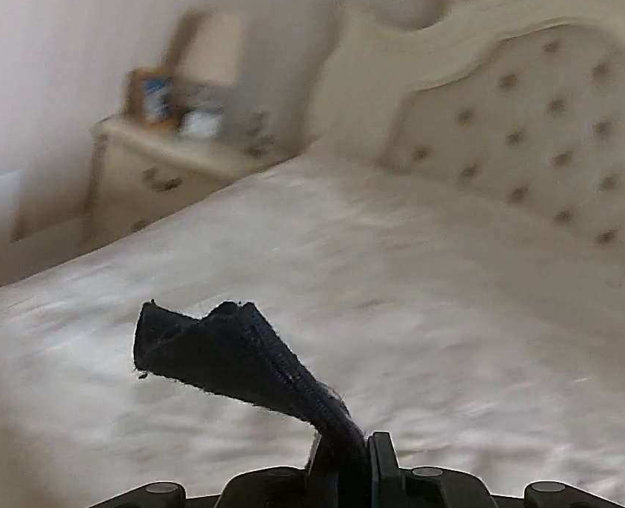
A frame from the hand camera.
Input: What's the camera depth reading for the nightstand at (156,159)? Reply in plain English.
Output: Looking through the camera, the nightstand at (156,159) is about 4.9ft away.
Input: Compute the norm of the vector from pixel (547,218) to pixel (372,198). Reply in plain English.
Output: The estimated distance from pixel (372,198) to pixel (547,218) is 1.9ft.
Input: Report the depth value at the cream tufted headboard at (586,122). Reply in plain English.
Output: The distance from the camera to the cream tufted headboard at (586,122) is 4.6ft.
